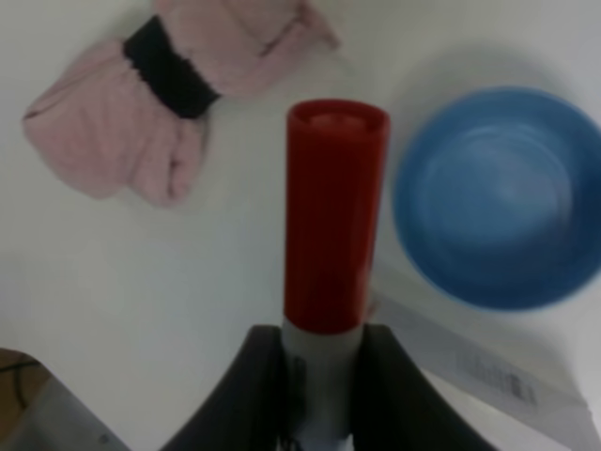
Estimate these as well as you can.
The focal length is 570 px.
Question: The bowl @ (499, 198) — depth (centimeters)?
Answer: About 33.9 cm

Question: Pixel (582, 287) — depth (centimeters)?
Answer: About 30.6 cm

Question: Pixel (224, 231) — depth (centimeters)?
Answer: About 39.9 cm

Question: Pixel (208, 144) — depth (centimeters)?
Answer: About 39.6 cm

Question: Pixel (171, 41) — depth (centimeters)?
Answer: About 35.2 cm

Question: Pixel (517, 198) — depth (centimeters)?
Answer: About 33.6 cm

Question: which of pixel (6, 36) and pixel (559, 304) does the camera see from farther away
Answer: Pixel (6, 36)

Question: Distance, the bowl @ (499, 198) to pixel (224, 231) (centimeters)?
Answer: About 18.1 cm

